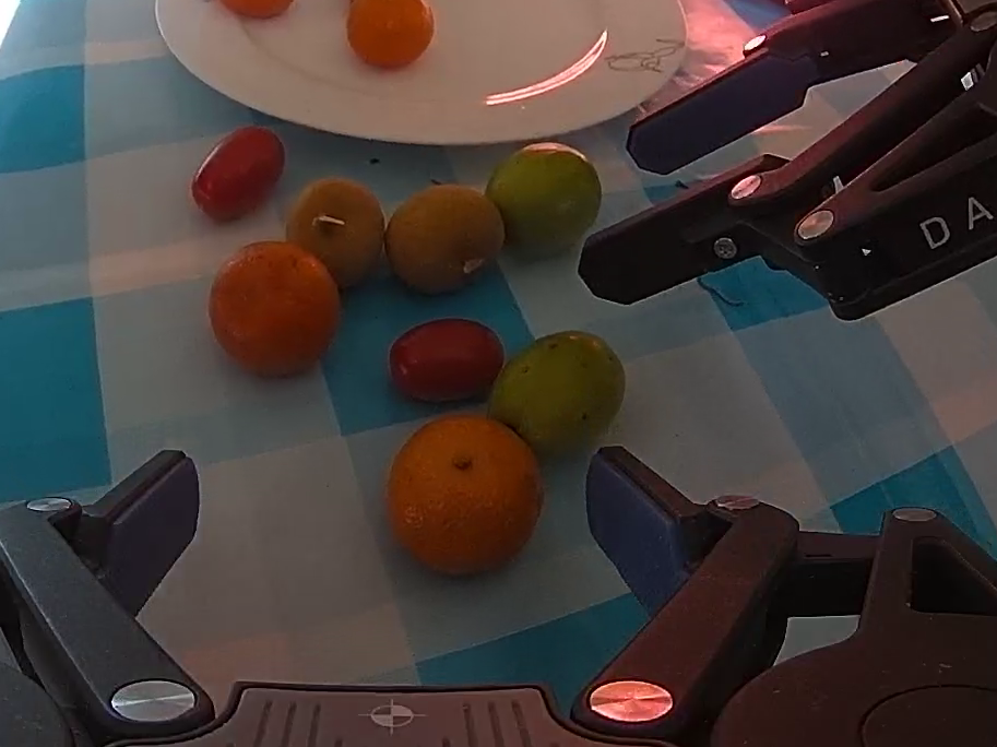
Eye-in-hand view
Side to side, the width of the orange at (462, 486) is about 3.2 centimeters.
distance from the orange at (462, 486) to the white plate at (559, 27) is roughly 20.5 centimeters
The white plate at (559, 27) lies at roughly 30.1 centimeters from the camera.
